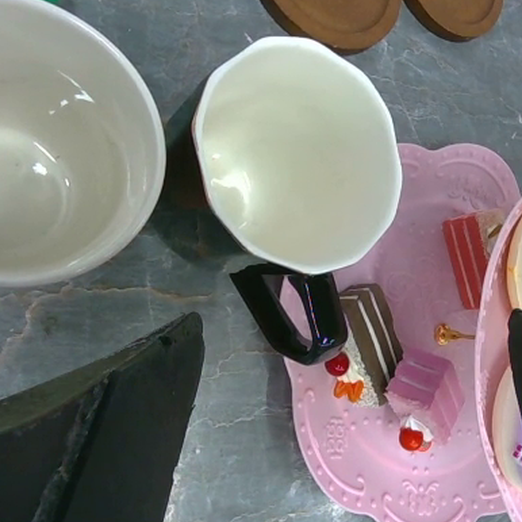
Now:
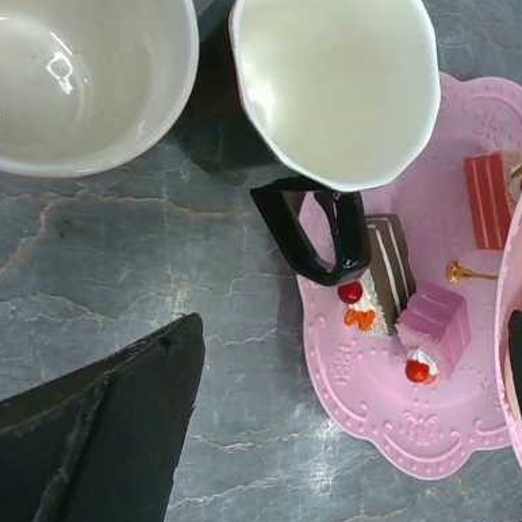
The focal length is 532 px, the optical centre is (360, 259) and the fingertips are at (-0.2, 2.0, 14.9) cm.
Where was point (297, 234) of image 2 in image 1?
[278, 314]
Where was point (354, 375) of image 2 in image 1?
[349, 447]
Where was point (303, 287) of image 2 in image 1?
[289, 363]
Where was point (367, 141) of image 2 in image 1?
[336, 221]
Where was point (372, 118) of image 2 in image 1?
[340, 199]
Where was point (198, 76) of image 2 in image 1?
[169, 173]
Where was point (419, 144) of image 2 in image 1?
[386, 220]
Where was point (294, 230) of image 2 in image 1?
[275, 310]
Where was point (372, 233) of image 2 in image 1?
[354, 304]
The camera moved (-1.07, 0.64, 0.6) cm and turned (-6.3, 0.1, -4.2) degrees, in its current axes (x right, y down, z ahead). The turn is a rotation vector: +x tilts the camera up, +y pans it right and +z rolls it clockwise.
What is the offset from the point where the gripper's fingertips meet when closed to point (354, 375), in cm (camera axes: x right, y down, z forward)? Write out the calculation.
Match in image 1: (349, 447)
Lens distortion: small
Without the rotation = (349, 447) rotated by (6.3, -0.1, 4.2) degrees = (337, 382)
Shift in x = 337 - 354 = -17 px
Pixels from centre = 337 - 360 = -23 px
Depth = (focal length * move right - pixels from centre * move ahead) / shift = (532 * (-1.07) - (-23) * 0.6) / (-17) = (-569.24 - (-13.8)) / (-17) = -555.44 / (-17) = 32.7 cm
Right of the camera = (x - centre x) * depth / focal length = (354 - 360) * 32.7 / 532 = -0.4 cm
Down from the camera = (y - centre y) * depth / focal length = (375 - 259) * 32.7 / 532 = 7.1 cm
From the fingertips = (right, down, depth) - fingertips = (-0.4, 7.1, 32.7) - (-0.2, 2.0, 14.9) = (-0.2, 5.1, 17.8) cm
Would closing now pinch that exact spot? no
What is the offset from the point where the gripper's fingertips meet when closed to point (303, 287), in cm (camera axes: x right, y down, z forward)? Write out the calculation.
Match in image 1: (289, 363)
Lens distortion: small
Without the rotation = (289, 363) rotated by (6.3, -0.1, 4.2) degrees = (284, 298)
Shift in x = 284 - 303 = -19 px
Pixels from centre = 284 - 360 = -76 px
Depth = (focal length * move right - pixels from centre * move ahead) / shift = (532 * (-1.07) - (-76) * 0.6) / (-19) = (-569.24 - (-45.6)) / (-19) = -523.64 / (-19) = 27.6 cm
Right of the camera = (x - centre x) * depth / focal length = (303 - 360) * 27.6 / 532 = -3.0 cm
Down from the camera = (y - centre y) * depth / focal length = (287 - 259) * 27.6 / 532 = 1.5 cm
From the fingertips = (right, down, depth) - fingertips = (-3.0, 1.5, 27.6) - (-0.2, 2.0, 14.9) = (-2.8, -0.5, 12.7) cm
Would closing now pinch that exact spot? no
